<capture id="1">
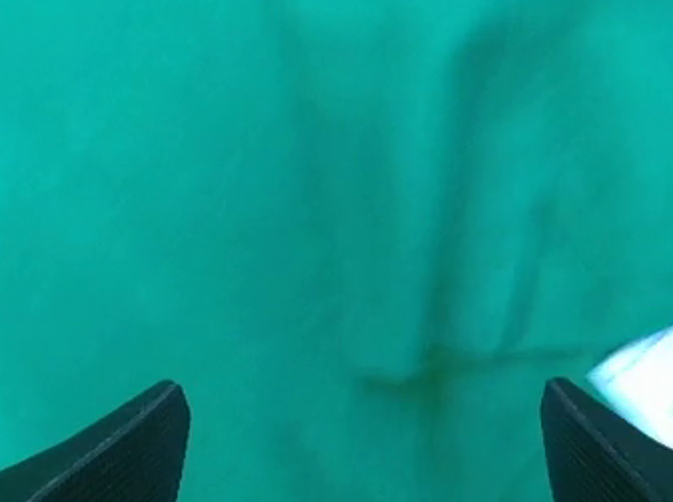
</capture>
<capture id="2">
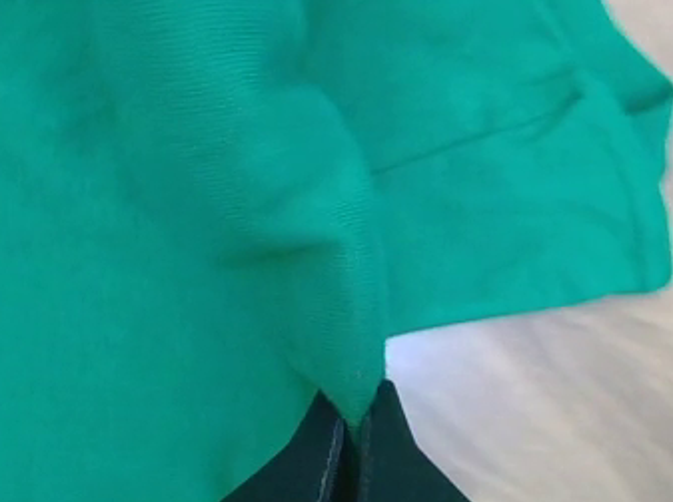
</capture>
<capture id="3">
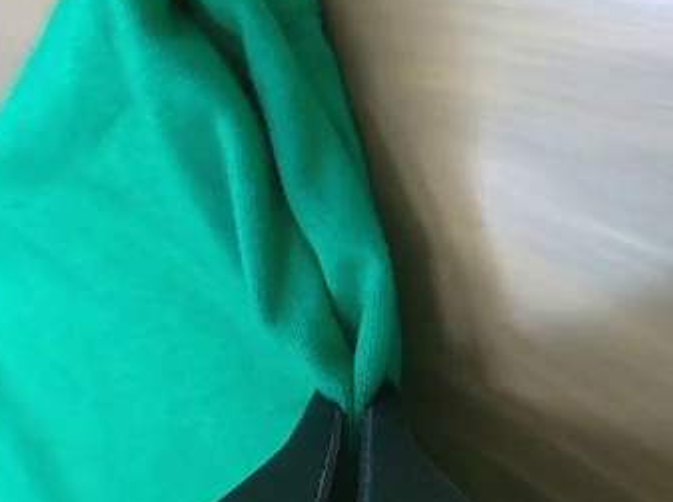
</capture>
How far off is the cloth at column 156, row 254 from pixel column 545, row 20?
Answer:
approximately 112 millimeters
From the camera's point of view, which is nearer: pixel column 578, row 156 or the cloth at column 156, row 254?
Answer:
pixel column 578, row 156
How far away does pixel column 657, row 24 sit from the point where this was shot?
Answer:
approximately 104 millimeters
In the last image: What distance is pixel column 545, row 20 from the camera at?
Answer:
approximately 116 millimeters
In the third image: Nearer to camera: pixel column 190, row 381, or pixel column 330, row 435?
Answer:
pixel column 330, row 435
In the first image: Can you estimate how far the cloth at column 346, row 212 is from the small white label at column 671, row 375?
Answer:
approximately 102 millimeters
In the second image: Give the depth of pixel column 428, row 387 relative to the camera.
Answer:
approximately 263 millimeters
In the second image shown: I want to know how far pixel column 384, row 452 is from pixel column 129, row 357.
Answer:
approximately 145 millimeters
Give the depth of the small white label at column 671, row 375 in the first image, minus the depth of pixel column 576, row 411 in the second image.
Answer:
-58 millimeters
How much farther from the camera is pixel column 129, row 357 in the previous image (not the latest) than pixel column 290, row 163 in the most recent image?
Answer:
90 millimeters
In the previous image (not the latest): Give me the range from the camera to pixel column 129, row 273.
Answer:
approximately 229 millimeters
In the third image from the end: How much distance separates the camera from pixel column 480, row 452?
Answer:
approximately 218 millimeters
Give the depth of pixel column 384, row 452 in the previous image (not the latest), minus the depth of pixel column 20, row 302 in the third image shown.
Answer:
-154 millimeters
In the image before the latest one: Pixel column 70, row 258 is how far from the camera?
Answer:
approximately 230 millimeters
